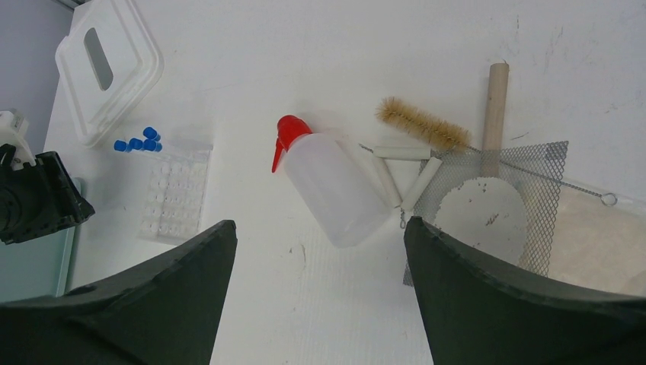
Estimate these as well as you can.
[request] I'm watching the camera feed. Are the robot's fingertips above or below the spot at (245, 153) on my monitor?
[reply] Below
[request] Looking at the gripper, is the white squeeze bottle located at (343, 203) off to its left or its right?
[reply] Right
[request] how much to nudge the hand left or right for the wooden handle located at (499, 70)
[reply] 0.144 meters right
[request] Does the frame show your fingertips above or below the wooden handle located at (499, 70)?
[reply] Below
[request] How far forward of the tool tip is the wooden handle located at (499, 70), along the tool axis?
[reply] 0.160 meters
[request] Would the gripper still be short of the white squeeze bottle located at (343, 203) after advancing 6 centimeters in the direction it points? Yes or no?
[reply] Yes
